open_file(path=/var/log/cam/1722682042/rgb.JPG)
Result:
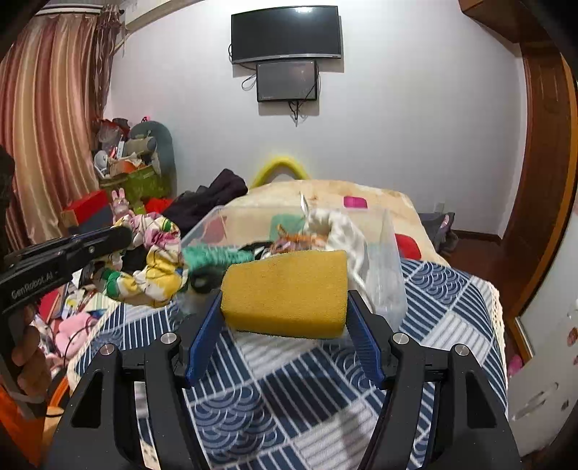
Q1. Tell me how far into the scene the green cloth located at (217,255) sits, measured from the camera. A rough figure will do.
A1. 230 mm.

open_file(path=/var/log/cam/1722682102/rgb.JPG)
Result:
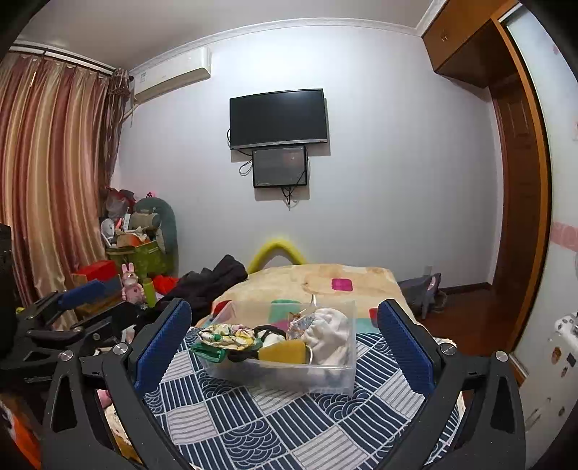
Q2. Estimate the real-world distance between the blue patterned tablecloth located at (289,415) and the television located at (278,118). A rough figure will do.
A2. 1669 mm.

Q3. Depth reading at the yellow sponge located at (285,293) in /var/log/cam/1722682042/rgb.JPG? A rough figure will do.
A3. 107 mm.

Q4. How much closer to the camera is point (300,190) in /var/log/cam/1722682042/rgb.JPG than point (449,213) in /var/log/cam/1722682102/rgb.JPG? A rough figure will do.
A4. 707 mm.

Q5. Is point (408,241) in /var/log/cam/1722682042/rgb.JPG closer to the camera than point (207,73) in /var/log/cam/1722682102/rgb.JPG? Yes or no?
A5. Yes.

